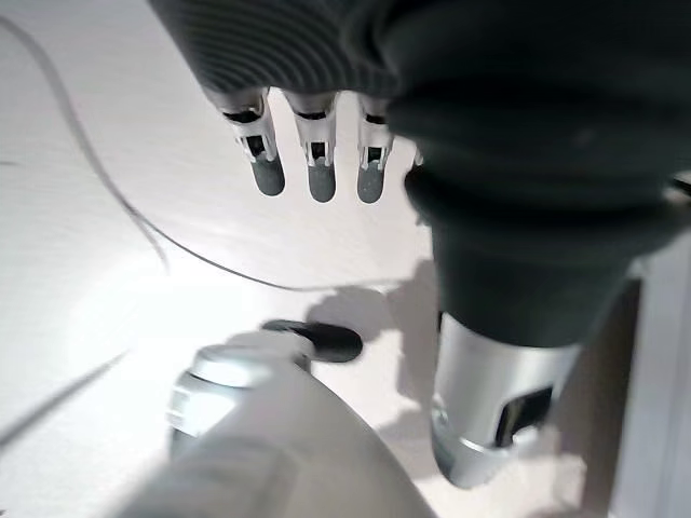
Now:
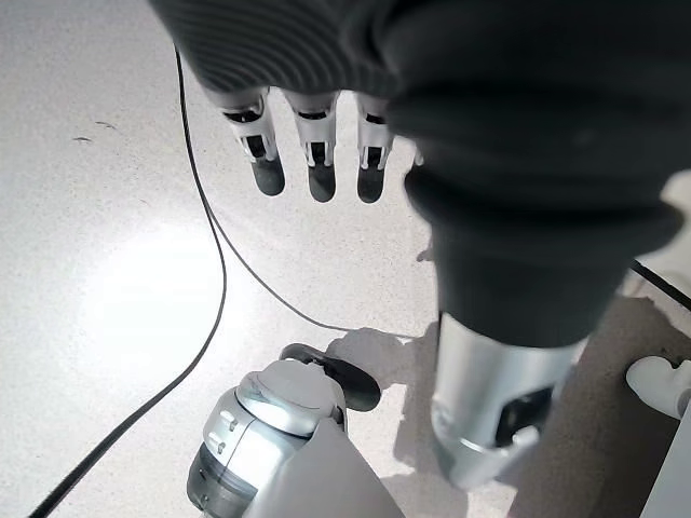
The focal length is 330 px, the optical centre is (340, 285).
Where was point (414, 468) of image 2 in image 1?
[413, 400]
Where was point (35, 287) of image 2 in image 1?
out of view
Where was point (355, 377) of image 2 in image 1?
[334, 334]
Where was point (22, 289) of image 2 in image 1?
out of view
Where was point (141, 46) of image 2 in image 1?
[15, 71]
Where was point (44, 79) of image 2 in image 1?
out of view
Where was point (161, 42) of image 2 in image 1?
[33, 60]
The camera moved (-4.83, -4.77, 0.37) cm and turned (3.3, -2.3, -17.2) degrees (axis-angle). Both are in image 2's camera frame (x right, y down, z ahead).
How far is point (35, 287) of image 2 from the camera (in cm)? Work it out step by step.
Same point in image 1: out of view, so can't triangulate
Estimated depth ≈ 59.2 cm
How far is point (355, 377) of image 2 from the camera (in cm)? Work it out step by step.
Same point in image 1: (334, 334)
Lens distortion: small
Corrected for the turn = (334, 334) rotated by (-3.3, 2.3, 17.2) degrees = (330, 351)
Disparity in y = 351 - 377 = -26 px
Pixels from centre = 351 - 285 = 66 px
Depth = (focal length × move down - pixels from centre × move ahead) / disparity = (330 × (-4.77) - 66 × 0.37) / (-26) = (-1574.1 - 24.42) / (-26) = -1598.52 / (-26) = 61.5 cm
